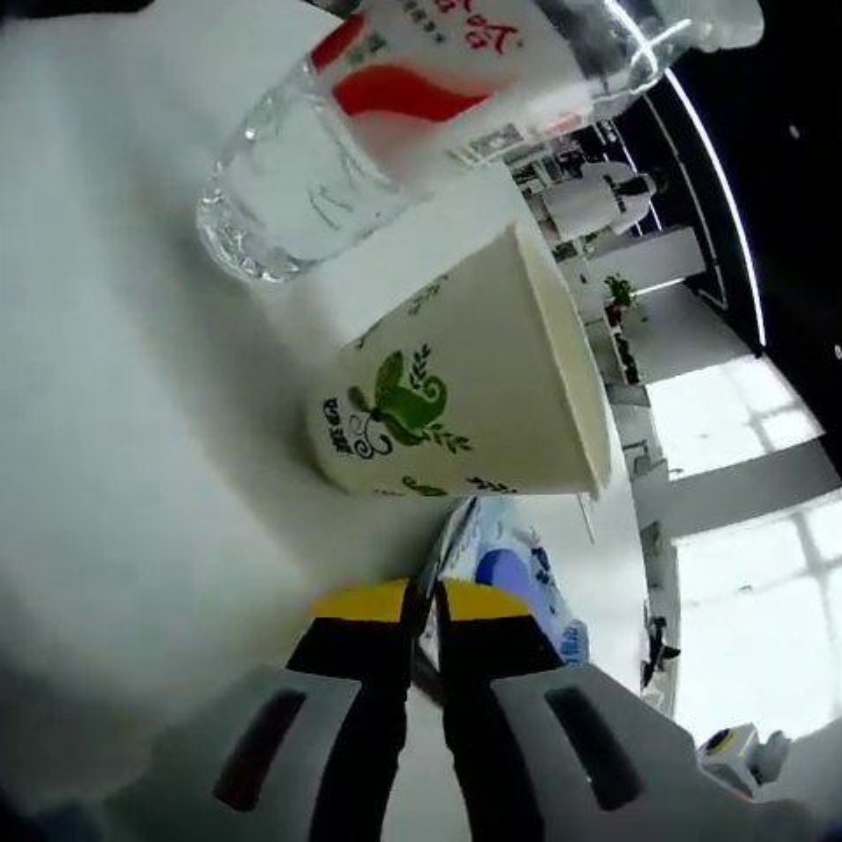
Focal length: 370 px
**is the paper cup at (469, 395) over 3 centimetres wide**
yes

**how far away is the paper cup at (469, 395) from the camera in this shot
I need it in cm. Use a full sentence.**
Along the camera's viewing axis, the paper cup at (469, 395) is 7.6 centimetres out.

